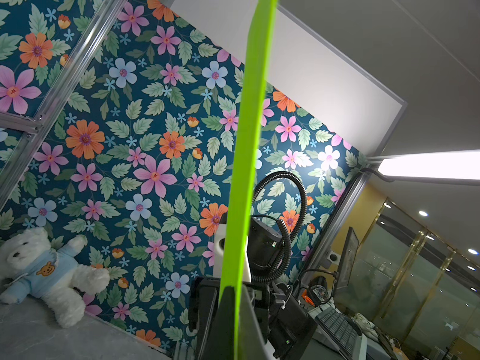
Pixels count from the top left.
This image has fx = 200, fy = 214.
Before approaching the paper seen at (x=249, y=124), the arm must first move 0 in right and 3 in up.
